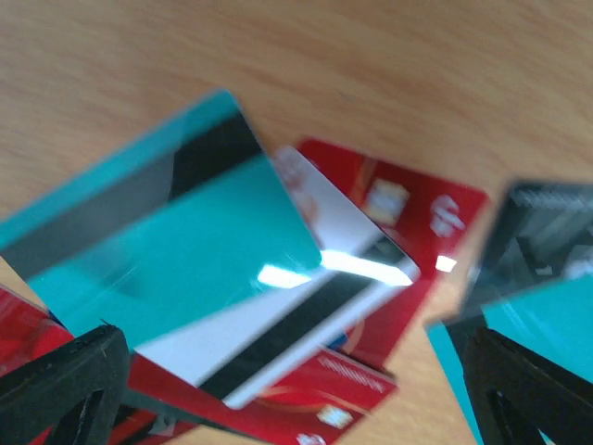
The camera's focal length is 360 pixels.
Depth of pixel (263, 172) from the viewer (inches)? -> Pixel (263, 172) is at a depth of 3.7 inches.
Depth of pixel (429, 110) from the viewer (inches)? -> Pixel (429, 110) is at a depth of 3.4 inches.
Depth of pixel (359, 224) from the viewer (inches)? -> Pixel (359, 224) is at a depth of 4.0 inches.
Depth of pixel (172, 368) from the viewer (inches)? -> Pixel (172, 368) is at a depth of 5.2 inches.
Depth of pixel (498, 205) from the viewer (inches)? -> Pixel (498, 205) is at a depth of 3.8 inches.
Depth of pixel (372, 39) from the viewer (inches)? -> Pixel (372, 39) is at a depth of 3.1 inches.
